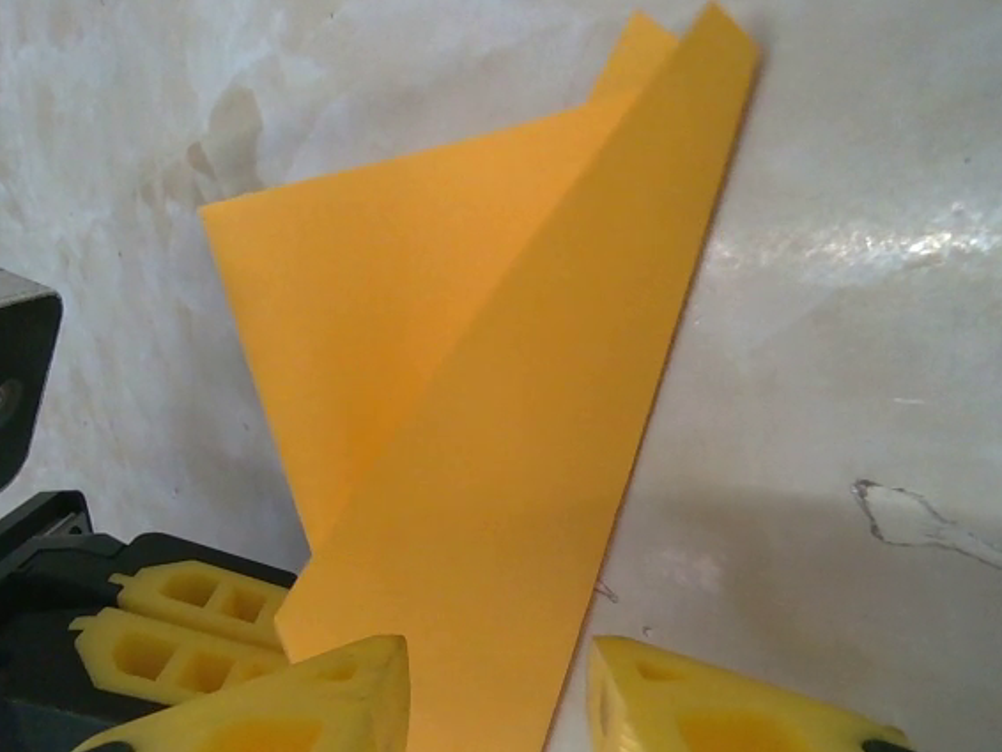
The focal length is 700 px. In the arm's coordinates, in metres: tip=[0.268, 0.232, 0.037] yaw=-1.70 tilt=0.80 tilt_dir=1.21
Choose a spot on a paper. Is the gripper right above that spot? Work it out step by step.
Paper: at (455, 310)
Going straight down, the gripper lands at: (619, 593)
Error right in the image ≈ -0.031 m
Error up in the image ≈ 0.043 m
Image right, in the arm's axes = (cos(yaw), sin(yaw)) = (cos(-1.70), sin(-1.70)) = (-0.129, -0.992)
Image up, in the arm's axes = (-sin(yaw), cos(yaw)) = (0.992, -0.129)
Move = error right · image right + error up · image up = -0.031 · (-0.129, -0.992) + 0.043 · (0.992, -0.129) = (0.047, 0.025) m
Goal = tip + move = (0.268, 0.232) + (0.047, 0.025) = (0.315, 0.257) m
Length of the move = √(0.047² + 0.025²) = 0.053 m
Lined up (within 0.02 m)? 0.053 ≥ 0.02, so no
